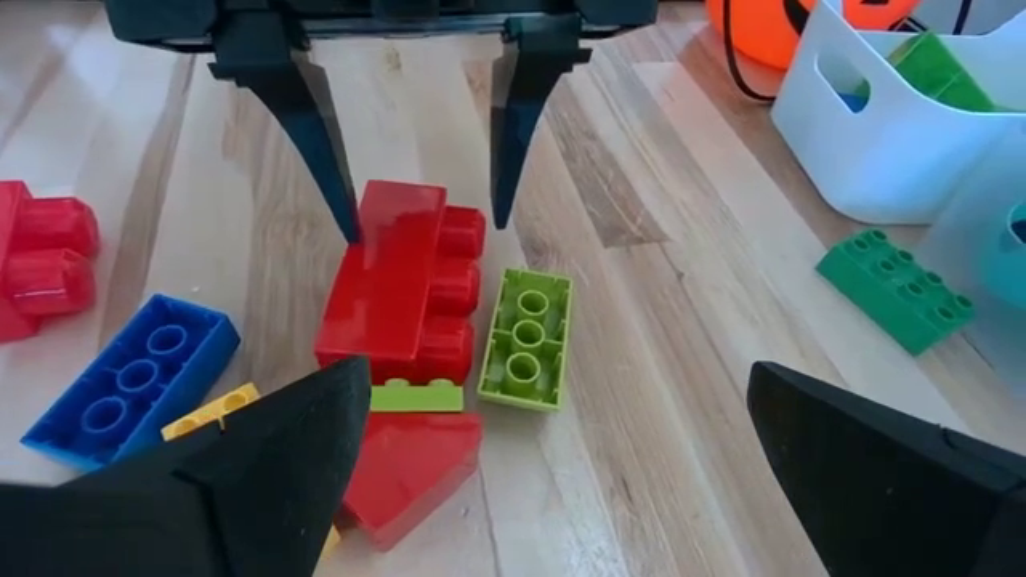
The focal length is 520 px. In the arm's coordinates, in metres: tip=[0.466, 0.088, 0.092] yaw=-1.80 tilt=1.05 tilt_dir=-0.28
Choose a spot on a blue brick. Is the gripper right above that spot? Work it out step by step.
Blue brick: pixel (151, 375)
Where the gripper would land: (519, 523)
Error right in the picture ≈ -0.140 m
Error up in the picture ≈ 0.043 m
Picture right, in the arm's axes = (cos(yaw), sin(yaw)) = (cos(-1.80), sin(-1.80)) = (-0.227, -0.974)
Picture up, in the arm's axes = (-sin(yaw), cos(yaw)) = (0.974, -0.227)
Move = error right × picture right + error up × picture up = -0.140 × (-0.227, -0.974) + 0.043 × (0.974, -0.227) = (0.074, 0.127) m
Target = tip + move = (0.466, 0.088) + (0.074, 0.127) = (0.540, 0.215) m
Distance to move = √(0.074² + 0.127²) = 0.147 m
Lined up (within 0.02 m)? 0.147 ≥ 0.02, so no
